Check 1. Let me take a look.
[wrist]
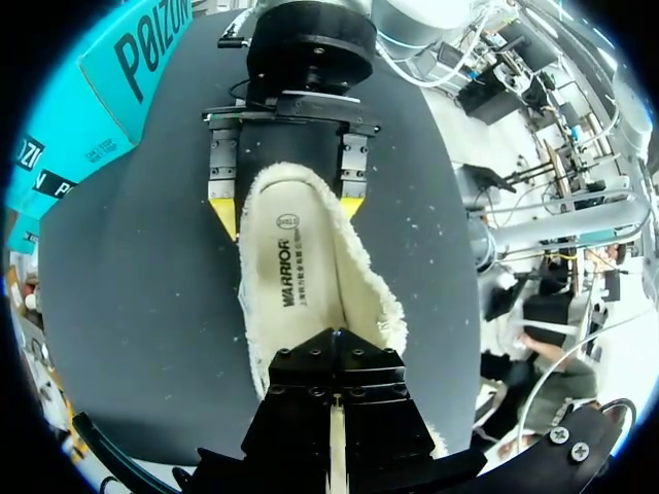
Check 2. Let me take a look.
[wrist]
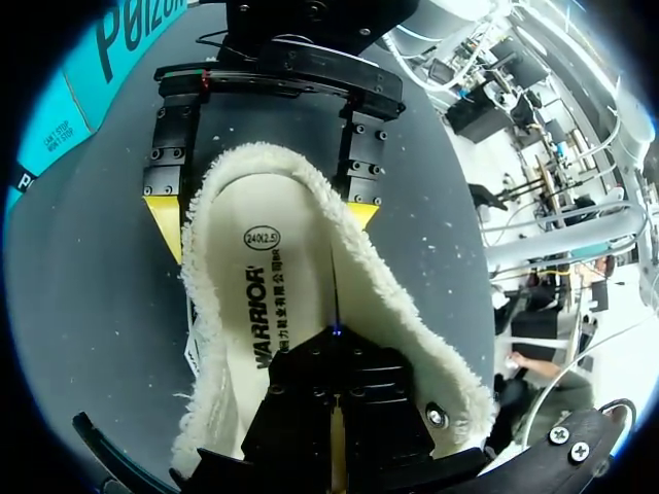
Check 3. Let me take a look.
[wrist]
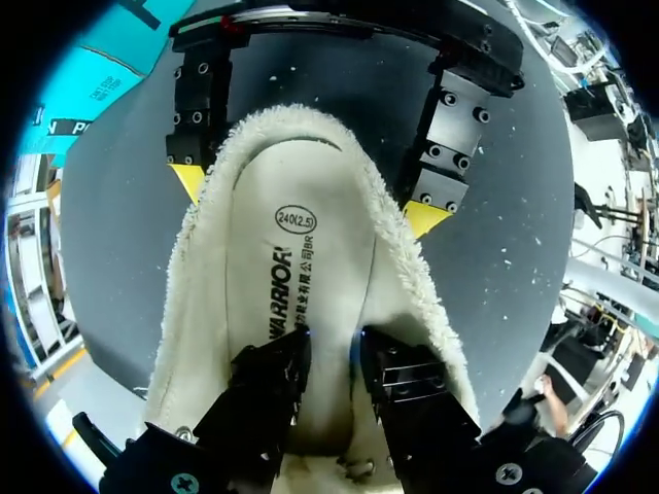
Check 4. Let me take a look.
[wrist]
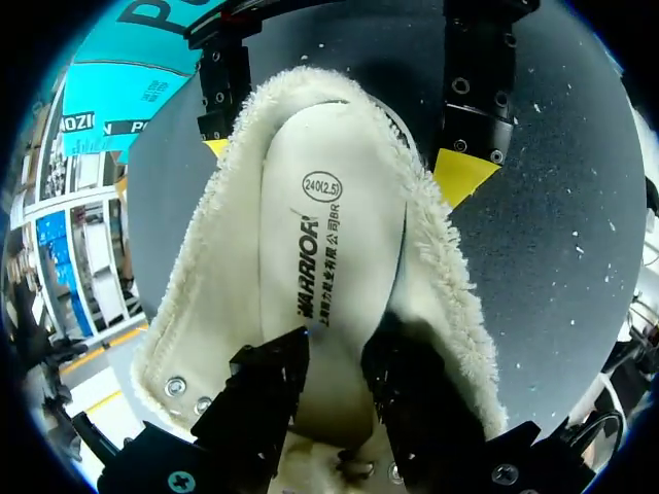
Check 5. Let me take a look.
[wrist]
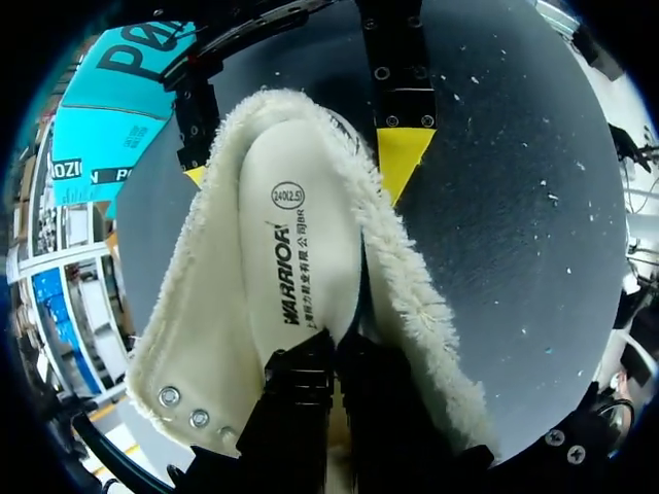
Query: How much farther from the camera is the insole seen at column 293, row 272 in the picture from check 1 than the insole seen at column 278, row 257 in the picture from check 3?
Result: 6.6 centimetres
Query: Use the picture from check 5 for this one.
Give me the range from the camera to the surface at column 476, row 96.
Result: 7.4 centimetres
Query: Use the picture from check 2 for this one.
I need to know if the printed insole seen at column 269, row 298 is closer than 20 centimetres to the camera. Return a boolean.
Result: true
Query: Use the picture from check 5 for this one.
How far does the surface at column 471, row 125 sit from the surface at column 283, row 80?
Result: 11.6 centimetres
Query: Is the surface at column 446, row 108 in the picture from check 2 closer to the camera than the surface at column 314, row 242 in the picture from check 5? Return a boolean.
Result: false
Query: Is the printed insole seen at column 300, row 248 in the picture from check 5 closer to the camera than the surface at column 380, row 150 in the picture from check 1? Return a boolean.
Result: true
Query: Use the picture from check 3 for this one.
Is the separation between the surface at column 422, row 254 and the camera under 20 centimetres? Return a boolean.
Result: true
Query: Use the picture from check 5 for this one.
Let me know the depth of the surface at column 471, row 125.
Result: 7.9 centimetres
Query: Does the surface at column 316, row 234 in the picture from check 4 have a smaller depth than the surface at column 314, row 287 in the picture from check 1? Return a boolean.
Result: true
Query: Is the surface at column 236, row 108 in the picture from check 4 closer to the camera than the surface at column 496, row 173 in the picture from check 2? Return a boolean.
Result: true
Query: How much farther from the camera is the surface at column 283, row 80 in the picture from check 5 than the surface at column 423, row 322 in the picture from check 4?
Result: 3.2 centimetres
